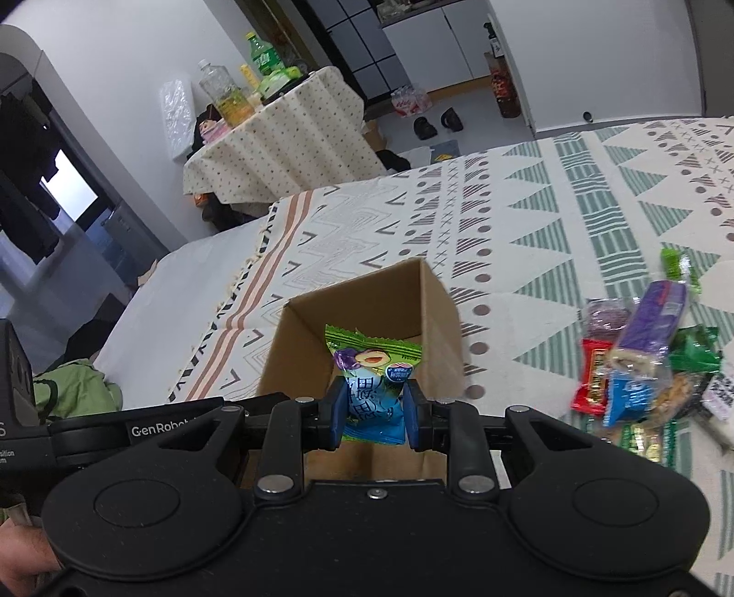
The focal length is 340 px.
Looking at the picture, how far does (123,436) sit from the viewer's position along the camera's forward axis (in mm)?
105

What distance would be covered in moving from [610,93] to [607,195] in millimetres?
1217

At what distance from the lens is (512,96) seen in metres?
1.491

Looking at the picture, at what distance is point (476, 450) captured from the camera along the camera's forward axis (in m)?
0.069

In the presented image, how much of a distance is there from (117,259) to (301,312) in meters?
2.624

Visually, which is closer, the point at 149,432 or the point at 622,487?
the point at 622,487

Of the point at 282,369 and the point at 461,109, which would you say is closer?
the point at 282,369

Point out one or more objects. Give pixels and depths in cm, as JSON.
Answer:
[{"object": "draped side table", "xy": [275, 142], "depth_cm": 79.2}, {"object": "open cardboard box", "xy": [435, 317], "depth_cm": 25.4}]

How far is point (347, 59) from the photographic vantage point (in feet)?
8.646

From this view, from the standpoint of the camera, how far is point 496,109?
176.2 centimetres

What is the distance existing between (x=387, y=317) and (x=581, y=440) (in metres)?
0.272

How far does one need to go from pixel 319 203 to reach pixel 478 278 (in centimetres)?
49.2

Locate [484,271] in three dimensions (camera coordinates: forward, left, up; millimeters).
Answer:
(379, -124, 36)

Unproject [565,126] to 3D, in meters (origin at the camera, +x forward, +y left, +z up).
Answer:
(1.215, -0.849, 0.786)

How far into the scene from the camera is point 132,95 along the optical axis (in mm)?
1162

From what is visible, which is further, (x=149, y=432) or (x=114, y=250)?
(x=114, y=250)

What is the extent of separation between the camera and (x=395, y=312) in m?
0.330

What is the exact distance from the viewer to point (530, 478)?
0.055 metres
